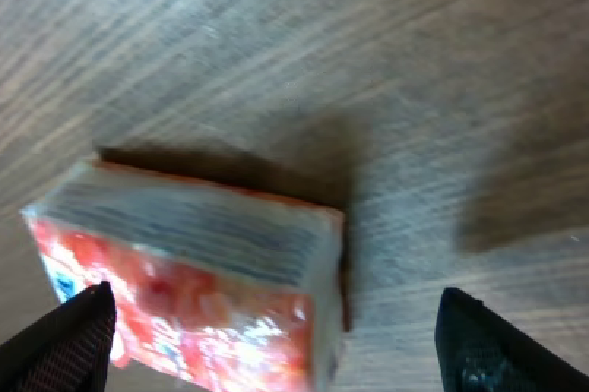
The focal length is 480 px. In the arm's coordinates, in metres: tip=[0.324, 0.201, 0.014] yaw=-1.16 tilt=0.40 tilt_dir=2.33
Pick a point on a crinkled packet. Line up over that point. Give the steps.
Crinkled packet: pixel (215, 255)
Where the gripper would land: (273, 308)
Error right in the picture: about -0.012 m
Error up in the picture: about 0.012 m
Picture right, in the arm's axes = (cos(yaw), sin(yaw)) = (cos(-1.16), sin(-1.16)) = (0.399, -0.917)
Picture up, in the arm's axes = (-sin(yaw), cos(yaw)) = (0.917, 0.399)
Move = error right * picture right + error up * picture up = -0.012 * (0.399, -0.917) + 0.012 * (0.917, 0.399) = (0.006, 0.016) m
Target = tip + move = (0.324, 0.201) + (0.006, 0.016) = (0.330, 0.217) m
Length of the move = sqrt(0.006^2 + 0.016^2) = 0.017 m
Lined up already (within 0.02 m)? 0.017 < 0.02, so yes
